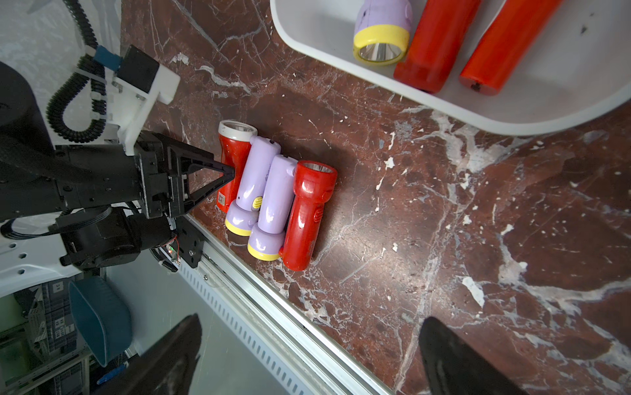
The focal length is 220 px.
> How far away along the pointing direction is the lilac flashlight seen at (266, 240) from the gripper fingertips? Answer in a sentence.
The lilac flashlight seen at (266, 240) is 158 mm ahead.
> How far off is the red flashlight seen at (316, 176) from the fingertips in each gripper direction? Reply in plain English.
Looks like 7 mm to the right, 7 mm up and 144 mm forward.
> Does the lilac flashlight seen at (266, 240) appear on the left or right relative to the tool tip? Answer in a sentence.
The answer is left.
